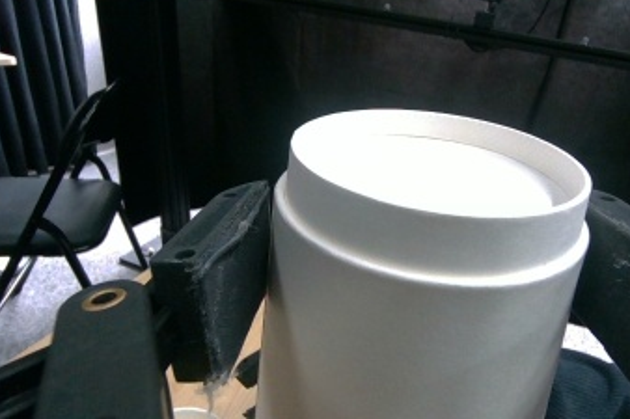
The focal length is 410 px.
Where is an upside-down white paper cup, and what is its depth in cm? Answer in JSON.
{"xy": [425, 280], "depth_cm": 6.4}
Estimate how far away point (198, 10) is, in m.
1.32
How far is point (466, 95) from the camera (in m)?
1.19
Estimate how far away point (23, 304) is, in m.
1.31
